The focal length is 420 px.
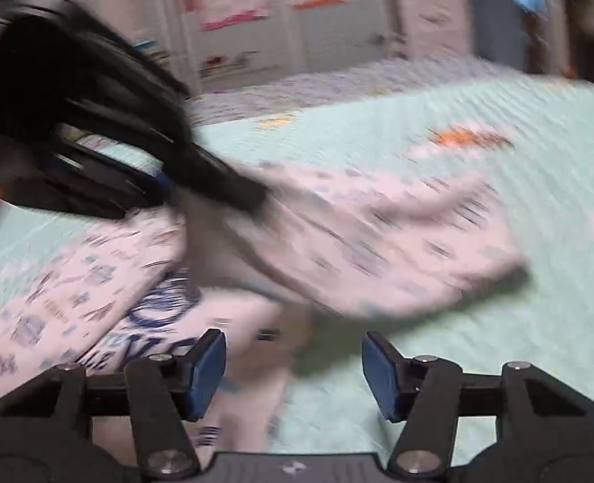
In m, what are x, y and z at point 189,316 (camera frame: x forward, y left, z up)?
(0.259, 0.068, -0.047)

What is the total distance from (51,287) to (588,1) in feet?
9.753

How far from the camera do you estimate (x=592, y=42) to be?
120.0 centimetres

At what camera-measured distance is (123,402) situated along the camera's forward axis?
86mm

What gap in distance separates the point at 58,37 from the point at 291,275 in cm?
14.3

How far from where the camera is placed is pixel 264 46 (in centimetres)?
232.5

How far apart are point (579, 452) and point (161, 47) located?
9.278 feet

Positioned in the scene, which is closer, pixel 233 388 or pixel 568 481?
pixel 568 481

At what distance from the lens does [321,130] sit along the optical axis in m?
0.679

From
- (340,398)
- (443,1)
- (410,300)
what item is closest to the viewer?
(340,398)

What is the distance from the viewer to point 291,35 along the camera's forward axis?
7.468ft

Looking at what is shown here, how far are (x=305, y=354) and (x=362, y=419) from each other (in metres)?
0.054

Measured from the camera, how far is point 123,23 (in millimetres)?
2350

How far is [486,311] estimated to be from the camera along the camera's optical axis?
0.690 feet

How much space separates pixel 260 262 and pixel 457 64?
4.240 feet

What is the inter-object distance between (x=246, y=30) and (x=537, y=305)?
249.1cm

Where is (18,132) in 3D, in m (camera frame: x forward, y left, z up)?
(0.146, 0.117, 0.046)

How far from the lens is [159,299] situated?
0.284 metres

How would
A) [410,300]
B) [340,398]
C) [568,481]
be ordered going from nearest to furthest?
[568,481] < [340,398] < [410,300]

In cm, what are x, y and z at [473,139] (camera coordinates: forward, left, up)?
(48.4, -21.9, 12.7)

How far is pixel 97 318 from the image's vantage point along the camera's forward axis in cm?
26.7

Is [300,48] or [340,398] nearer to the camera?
[340,398]

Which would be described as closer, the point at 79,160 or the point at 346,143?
the point at 79,160
